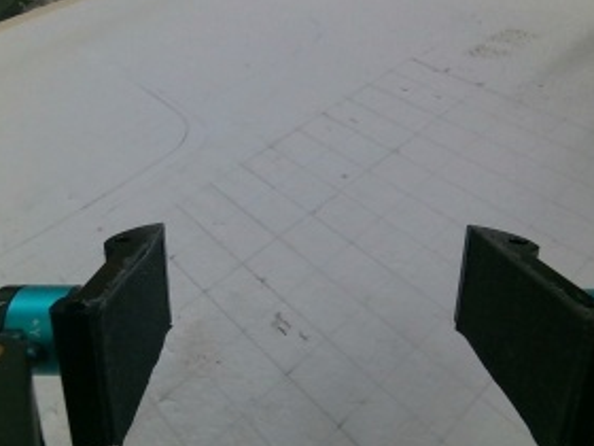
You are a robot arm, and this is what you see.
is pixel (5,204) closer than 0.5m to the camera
yes
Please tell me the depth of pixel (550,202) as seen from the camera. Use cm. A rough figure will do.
21cm
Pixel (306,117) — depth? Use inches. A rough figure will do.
10in
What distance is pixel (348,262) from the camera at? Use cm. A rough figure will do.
19cm
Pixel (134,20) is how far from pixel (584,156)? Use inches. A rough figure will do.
13in
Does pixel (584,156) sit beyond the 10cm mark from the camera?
yes
